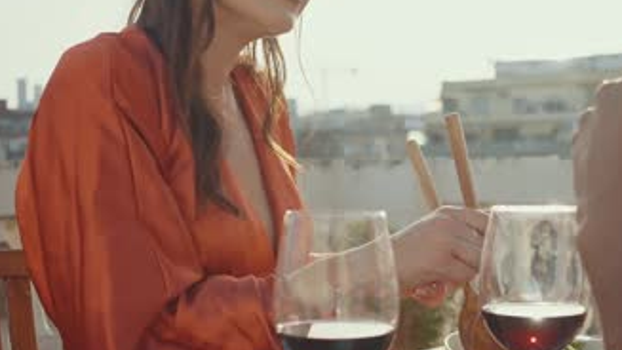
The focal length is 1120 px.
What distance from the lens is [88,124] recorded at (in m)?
2.04

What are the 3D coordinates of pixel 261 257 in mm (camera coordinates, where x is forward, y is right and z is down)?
(2238, -98, 165)

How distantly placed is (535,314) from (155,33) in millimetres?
1360

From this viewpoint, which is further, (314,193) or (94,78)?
(314,193)

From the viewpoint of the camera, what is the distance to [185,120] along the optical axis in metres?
2.22

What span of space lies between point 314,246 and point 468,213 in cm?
70

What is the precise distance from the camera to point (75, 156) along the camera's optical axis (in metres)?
2.03

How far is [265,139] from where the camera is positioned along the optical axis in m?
2.66

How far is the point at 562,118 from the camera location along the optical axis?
52684mm

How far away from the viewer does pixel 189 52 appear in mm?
2376

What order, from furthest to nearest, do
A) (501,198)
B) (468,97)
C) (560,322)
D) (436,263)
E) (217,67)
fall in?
(468,97)
(501,198)
(217,67)
(436,263)
(560,322)

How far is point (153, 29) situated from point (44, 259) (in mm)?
610

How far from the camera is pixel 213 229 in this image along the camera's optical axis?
2.16m

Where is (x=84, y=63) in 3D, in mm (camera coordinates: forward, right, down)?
(2146, -425, -209)

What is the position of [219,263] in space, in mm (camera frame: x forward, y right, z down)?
(2174, -176, 171)

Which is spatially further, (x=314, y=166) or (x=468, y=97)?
(x=468, y=97)

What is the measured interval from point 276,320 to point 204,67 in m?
1.48

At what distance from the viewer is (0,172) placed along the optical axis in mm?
4143

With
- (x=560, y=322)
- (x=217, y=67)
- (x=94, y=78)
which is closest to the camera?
(x=560, y=322)

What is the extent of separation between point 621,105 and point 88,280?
1238 mm

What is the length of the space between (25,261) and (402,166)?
5.58m

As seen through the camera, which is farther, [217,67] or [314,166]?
[314,166]

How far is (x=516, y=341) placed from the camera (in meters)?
1.31
